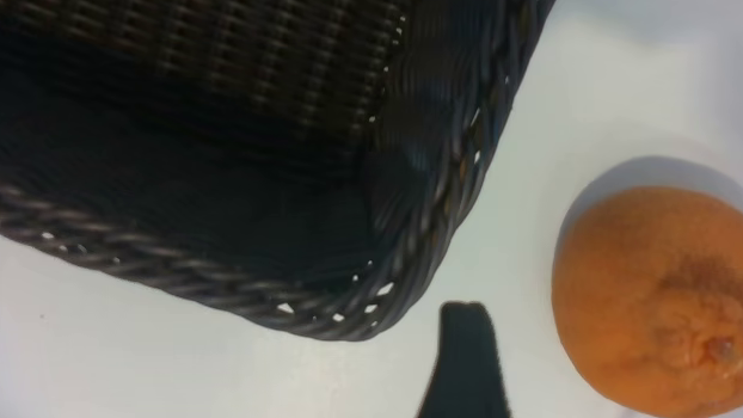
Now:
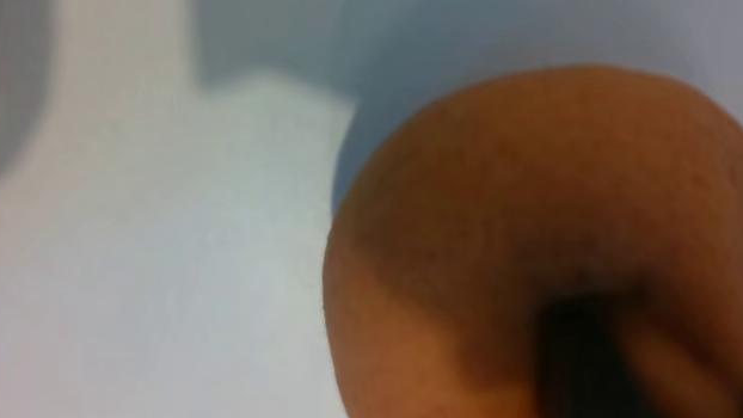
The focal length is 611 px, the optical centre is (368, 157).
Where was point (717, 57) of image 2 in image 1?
out of view
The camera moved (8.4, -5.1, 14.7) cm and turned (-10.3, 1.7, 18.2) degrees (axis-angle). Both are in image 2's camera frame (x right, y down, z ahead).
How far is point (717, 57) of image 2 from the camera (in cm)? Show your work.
Match in image 1: out of view, so can't triangulate
Depth by eye ~ 11.7 cm
